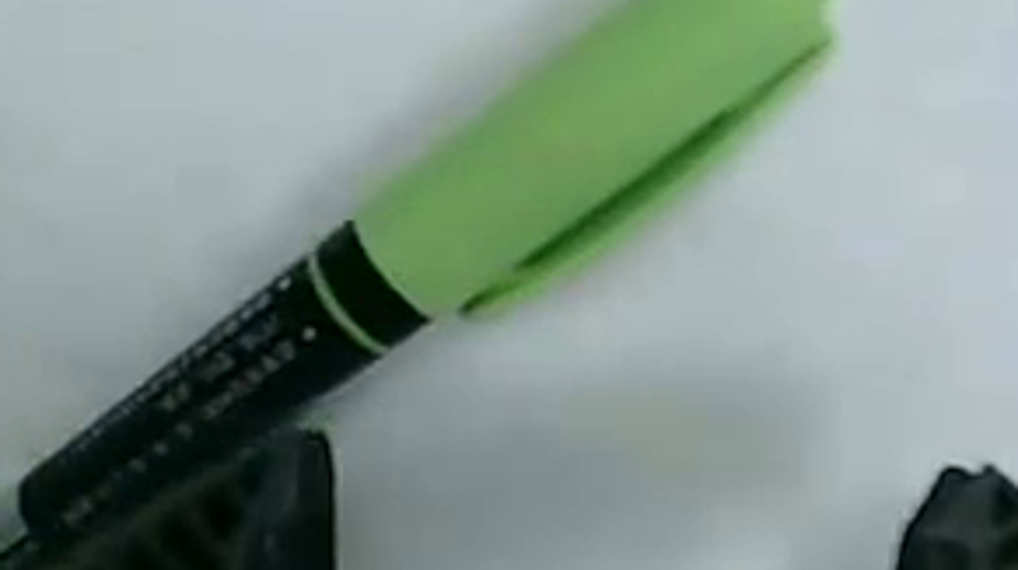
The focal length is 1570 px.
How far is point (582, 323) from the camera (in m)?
0.140
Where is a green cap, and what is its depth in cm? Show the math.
Pixel: (666, 82)
Opposite edges: (555, 58), (667, 201)
Apparent span = √((667 - 555)² + (201 - 58)²) = 182 px
Actual span ≈ 1.6 cm
Distance = focal length · actual span / apparent span = 1570 · 1.6 / 182 = 13.8 cm
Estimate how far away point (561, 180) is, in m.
0.130
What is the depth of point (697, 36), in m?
0.125
